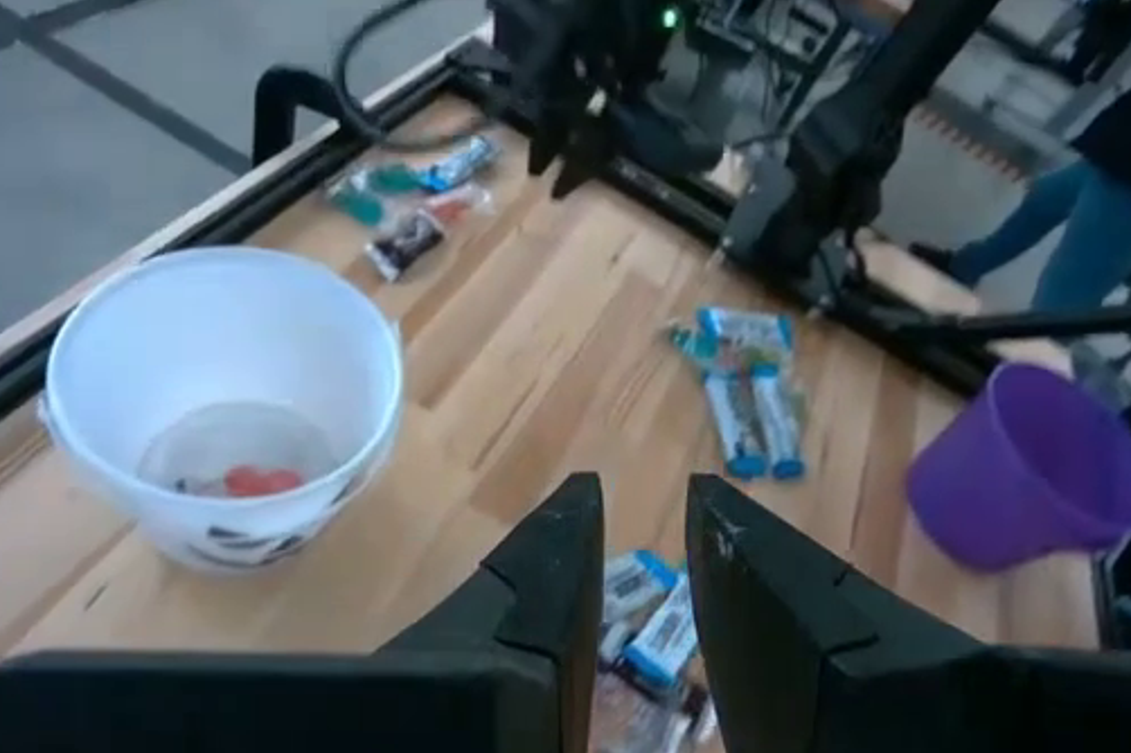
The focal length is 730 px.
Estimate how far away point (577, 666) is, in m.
0.06
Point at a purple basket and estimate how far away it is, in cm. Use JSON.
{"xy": [1032, 479], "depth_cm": 50.3}
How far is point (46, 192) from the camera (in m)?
1.55
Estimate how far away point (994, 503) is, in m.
0.53
